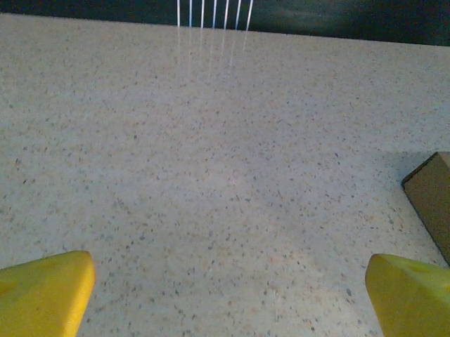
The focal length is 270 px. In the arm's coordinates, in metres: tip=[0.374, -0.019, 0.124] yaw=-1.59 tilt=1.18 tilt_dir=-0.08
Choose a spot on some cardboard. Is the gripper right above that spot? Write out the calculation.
Cardboard: at (425, 185)
Spot straight below the gripper: (206, 329)
Offset right in the picture ≈ 0.191 m
Offset up in the picture ≈ 0.115 m
Picture right, in the arm's axes = (cos(yaw), sin(yaw)) = (cos(-1.59), sin(-1.59)) = (-0.019, -1.000)
Picture up, in the arm's axes = (-sin(yaw), cos(yaw)) = (1.000, -0.019)
Move = offset right × picture right + offset up × picture up = 0.191 × (-0.019, -1.000) + 0.115 × (1.000, -0.019) = (0.111, -0.193) m
New position = tip + move = (0.374, -0.019) + (0.111, -0.193) = (0.485, -0.212) m
Distance to move = √(0.111² + (-0.193)²) = 0.223 m
Lined up (within 0.02 m)? 0.223 ≥ 0.02, so no
